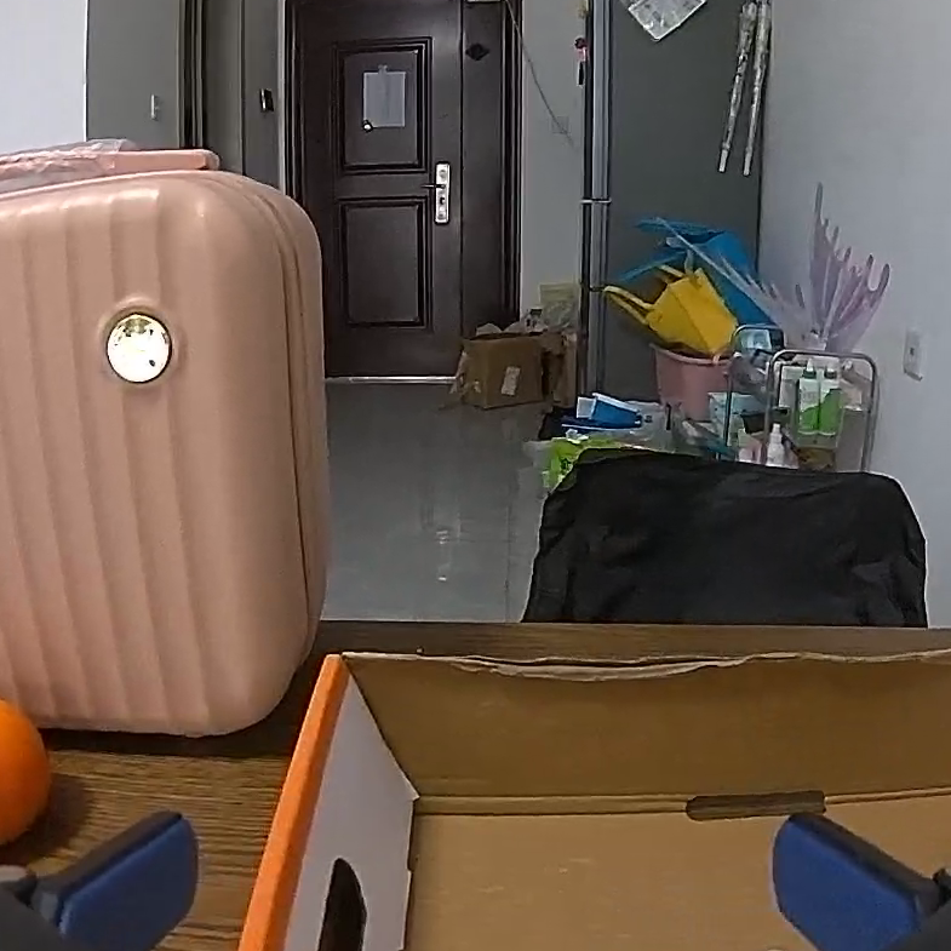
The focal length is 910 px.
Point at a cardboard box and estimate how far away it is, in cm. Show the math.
Pixel: (497, 365)
Opposite edges: (458, 370), (543, 370)
Size in the image = 543 - 458 = 85 px
True size: about 38.4 cm
Depth = focal length * true size / size in the image = 910 * 38.4 / 85 = 411.1 cm
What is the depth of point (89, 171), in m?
0.337
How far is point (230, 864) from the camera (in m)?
0.310
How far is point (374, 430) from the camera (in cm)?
380.7
